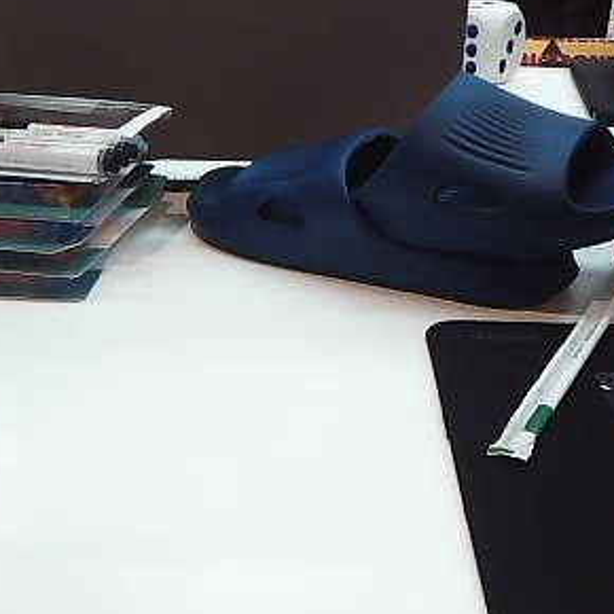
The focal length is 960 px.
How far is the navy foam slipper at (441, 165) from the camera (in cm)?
56.7
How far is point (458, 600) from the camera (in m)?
0.345
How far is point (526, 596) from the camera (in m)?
0.345
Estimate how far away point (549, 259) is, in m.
0.562
